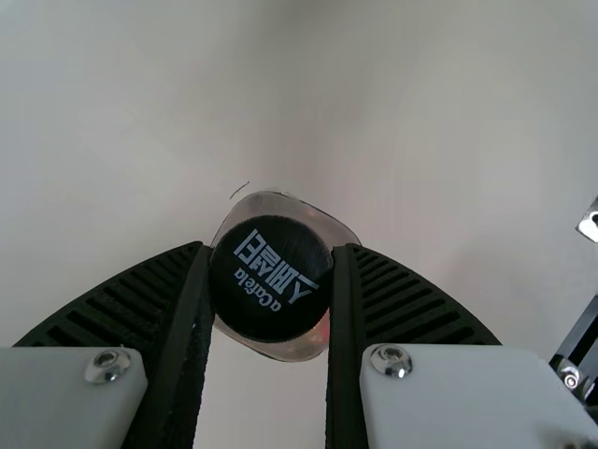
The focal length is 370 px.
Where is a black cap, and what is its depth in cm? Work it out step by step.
Location: (271, 264)
Edge pixels: (265, 341), (275, 216)
Span in pixels = sqrt((275 - 265)^2 + (341 - 216)^2) = 125 px
Real span ≈ 3.9 cm
Distance from the camera = focal length * real span / span in pixels = 370 * 3.9 / 125 = 11.5 cm
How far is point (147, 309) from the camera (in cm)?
9.0
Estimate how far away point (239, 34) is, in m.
0.350
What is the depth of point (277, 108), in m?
0.333
